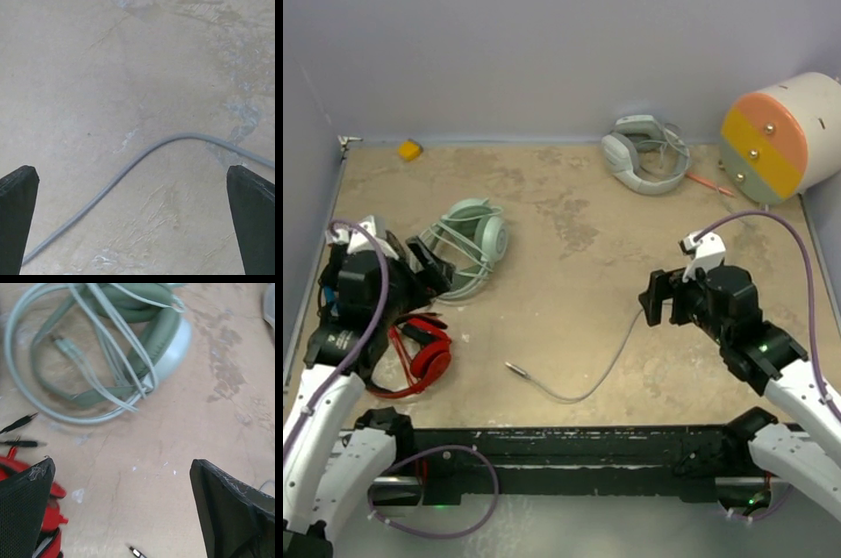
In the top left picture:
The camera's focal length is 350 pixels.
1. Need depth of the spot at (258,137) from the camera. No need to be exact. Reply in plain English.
The spot at (258,137) sits about 294 mm away.
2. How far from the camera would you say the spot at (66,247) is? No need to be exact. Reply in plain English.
The spot at (66,247) sits about 300 mm away.
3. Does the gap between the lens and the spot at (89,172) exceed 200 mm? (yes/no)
yes
